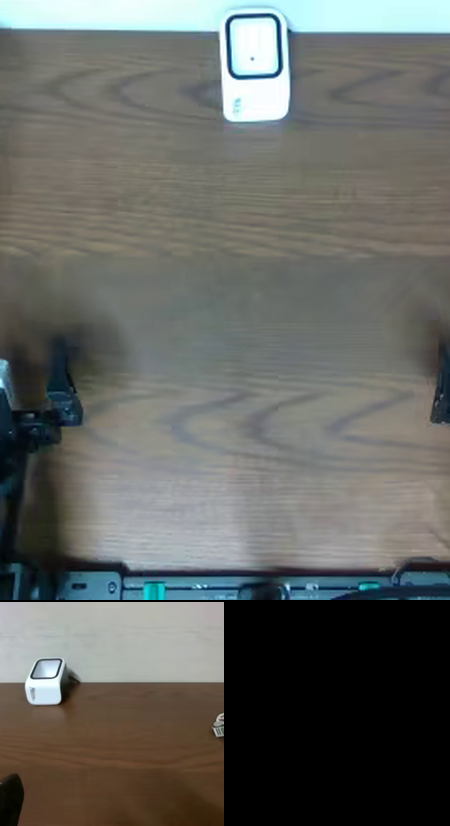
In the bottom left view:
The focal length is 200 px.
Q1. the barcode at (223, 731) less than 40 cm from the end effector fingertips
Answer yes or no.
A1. Yes

